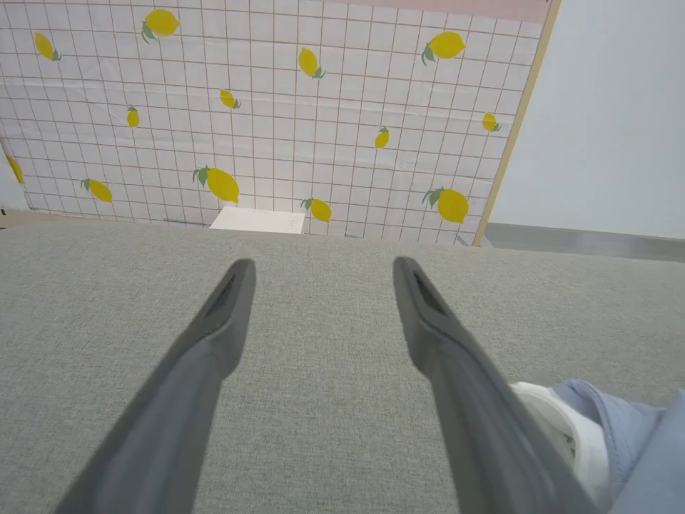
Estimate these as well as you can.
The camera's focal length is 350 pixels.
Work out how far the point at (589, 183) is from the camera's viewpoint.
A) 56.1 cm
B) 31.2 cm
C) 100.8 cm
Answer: C) 100.8 cm
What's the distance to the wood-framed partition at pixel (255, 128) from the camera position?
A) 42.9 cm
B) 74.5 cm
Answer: B) 74.5 cm
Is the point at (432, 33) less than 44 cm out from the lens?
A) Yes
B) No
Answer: B) No
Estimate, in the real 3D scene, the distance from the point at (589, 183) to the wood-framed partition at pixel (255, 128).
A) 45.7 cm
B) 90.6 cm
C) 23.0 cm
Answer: B) 90.6 cm
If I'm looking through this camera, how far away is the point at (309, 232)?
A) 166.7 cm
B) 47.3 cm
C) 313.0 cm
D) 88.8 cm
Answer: D) 88.8 cm
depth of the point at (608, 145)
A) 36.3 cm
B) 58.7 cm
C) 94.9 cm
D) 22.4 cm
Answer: C) 94.9 cm
